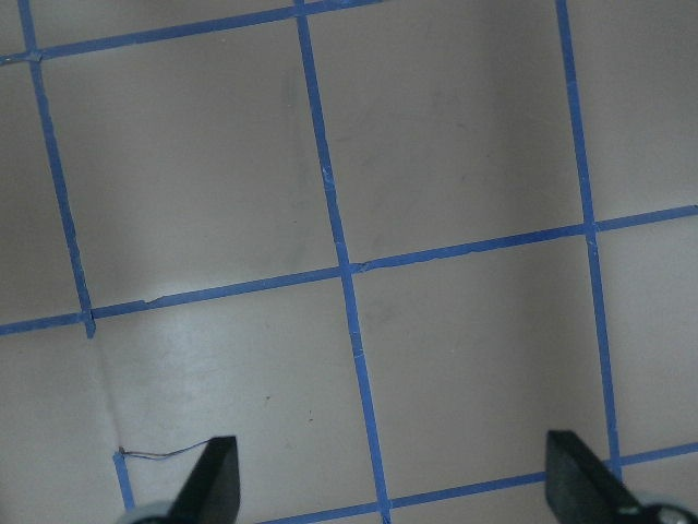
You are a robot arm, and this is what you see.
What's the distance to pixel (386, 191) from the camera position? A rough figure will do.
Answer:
48 cm.
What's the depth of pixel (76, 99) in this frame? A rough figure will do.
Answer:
46 cm.
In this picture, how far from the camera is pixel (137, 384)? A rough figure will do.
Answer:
49 cm.
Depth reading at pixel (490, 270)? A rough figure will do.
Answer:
49 cm.
